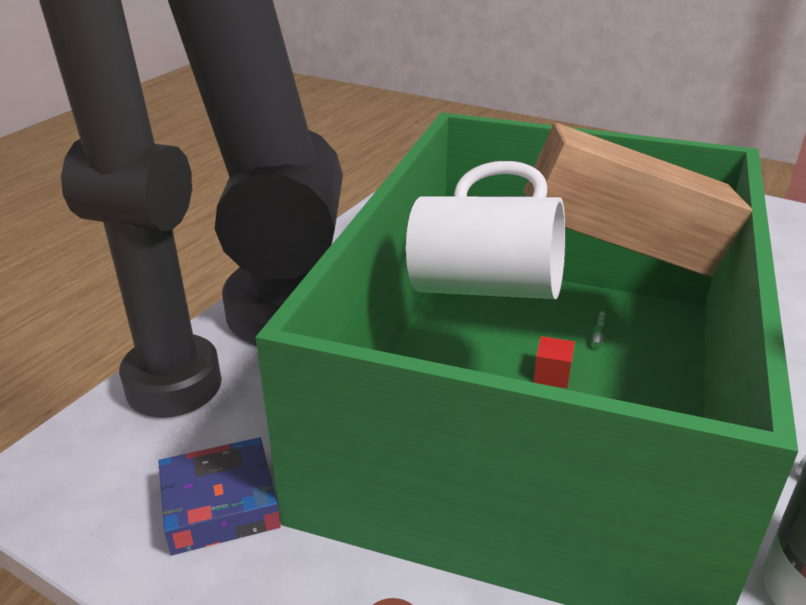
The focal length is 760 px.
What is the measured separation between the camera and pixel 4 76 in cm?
285.4

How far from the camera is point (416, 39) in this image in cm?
316.8

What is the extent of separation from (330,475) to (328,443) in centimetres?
2.9

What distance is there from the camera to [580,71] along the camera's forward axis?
2.899 meters

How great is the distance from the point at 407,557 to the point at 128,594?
18.7 cm

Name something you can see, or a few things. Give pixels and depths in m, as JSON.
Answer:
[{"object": "box", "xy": [217, 496], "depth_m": 0.539}]

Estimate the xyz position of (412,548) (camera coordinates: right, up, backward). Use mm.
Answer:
(7, -167, -517)

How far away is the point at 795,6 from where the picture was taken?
245.6 cm

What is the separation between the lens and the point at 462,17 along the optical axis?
9.913 ft

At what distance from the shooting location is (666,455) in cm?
40.5

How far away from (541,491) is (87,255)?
6.574ft

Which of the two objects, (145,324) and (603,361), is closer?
(145,324)

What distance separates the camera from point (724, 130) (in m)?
2.752

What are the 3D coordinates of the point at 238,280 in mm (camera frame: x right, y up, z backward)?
(-165, 22, -760)

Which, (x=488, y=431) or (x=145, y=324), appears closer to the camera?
(x=488, y=431)

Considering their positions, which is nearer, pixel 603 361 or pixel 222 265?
pixel 603 361

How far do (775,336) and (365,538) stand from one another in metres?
0.296

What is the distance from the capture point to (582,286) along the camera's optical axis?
2.650 feet
